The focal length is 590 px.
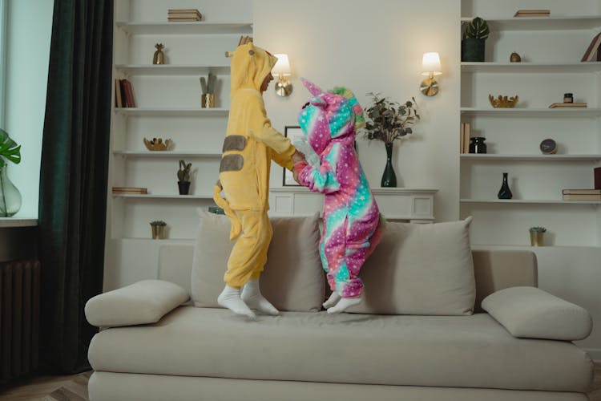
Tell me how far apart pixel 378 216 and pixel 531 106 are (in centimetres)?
265

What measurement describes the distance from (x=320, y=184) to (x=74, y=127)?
1.85 meters

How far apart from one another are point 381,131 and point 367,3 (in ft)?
3.41

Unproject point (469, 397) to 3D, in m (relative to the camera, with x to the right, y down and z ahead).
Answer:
(0.66, 0.77, 2.31)

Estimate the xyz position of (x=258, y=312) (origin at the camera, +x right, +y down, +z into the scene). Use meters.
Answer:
(-0.20, 0.53, 2.82)

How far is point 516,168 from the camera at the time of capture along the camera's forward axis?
189 inches

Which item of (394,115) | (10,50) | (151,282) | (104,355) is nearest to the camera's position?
(104,355)

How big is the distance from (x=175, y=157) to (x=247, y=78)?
2.31 metres

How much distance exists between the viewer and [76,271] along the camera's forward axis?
3.62m

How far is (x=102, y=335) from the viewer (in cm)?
248

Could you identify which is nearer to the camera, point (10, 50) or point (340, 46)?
point (10, 50)

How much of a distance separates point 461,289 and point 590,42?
9.50 feet

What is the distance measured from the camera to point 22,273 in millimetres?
3236

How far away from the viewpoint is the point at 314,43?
4.70 metres

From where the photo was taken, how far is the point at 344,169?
2762 mm

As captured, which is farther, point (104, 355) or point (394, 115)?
point (394, 115)

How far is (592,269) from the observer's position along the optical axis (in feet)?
14.1

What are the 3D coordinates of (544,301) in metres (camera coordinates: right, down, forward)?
(0.99, 0.41, 2.41)

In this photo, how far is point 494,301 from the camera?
2707mm

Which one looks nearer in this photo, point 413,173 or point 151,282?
point 151,282

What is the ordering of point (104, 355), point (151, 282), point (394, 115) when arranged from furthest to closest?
point (394, 115), point (151, 282), point (104, 355)

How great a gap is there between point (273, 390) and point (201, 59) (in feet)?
11.1

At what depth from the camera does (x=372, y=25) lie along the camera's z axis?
466 cm
